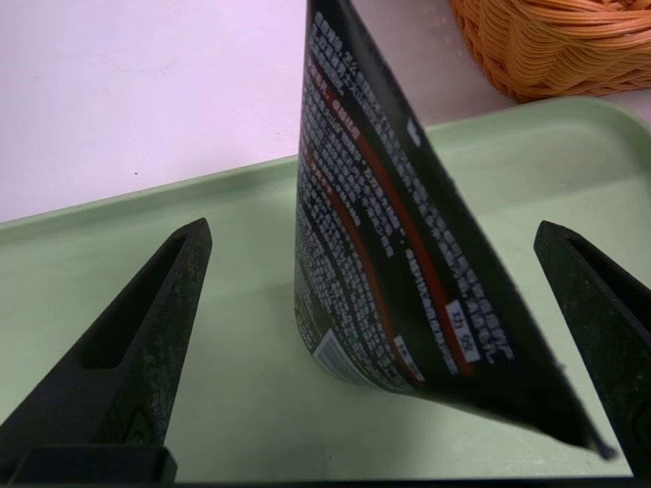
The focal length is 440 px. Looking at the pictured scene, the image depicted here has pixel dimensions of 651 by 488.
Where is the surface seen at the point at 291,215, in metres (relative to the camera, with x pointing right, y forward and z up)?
(-0.015, 0.190, 0.012)

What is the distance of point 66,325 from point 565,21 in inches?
7.95

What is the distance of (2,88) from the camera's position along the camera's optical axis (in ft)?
0.73

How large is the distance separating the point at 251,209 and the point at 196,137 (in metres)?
0.05

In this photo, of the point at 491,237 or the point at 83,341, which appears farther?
the point at 491,237

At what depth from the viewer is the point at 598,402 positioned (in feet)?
0.51

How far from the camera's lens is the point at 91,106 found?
0.22m

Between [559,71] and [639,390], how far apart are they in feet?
0.46

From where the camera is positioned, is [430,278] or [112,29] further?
[112,29]

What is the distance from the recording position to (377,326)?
0.263ft

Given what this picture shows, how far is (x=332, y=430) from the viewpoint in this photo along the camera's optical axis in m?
0.16

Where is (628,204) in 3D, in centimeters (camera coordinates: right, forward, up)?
(13.4, 18.7, 1.8)

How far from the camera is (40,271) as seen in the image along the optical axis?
0.606 feet

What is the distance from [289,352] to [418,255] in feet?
0.38

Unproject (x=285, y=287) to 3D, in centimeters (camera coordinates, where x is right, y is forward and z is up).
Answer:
(-1.6, 17.9, -1.8)

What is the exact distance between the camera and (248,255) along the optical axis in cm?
18.4

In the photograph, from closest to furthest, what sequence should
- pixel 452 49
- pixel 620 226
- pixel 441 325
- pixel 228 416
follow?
pixel 441 325 < pixel 228 416 < pixel 620 226 < pixel 452 49

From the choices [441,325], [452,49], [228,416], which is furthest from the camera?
[452,49]

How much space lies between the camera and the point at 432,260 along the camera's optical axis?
0.200 feet

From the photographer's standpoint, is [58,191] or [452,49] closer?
[58,191]

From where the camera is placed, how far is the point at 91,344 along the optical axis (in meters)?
0.08

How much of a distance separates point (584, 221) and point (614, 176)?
29 mm

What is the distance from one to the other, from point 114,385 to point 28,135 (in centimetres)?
19.4
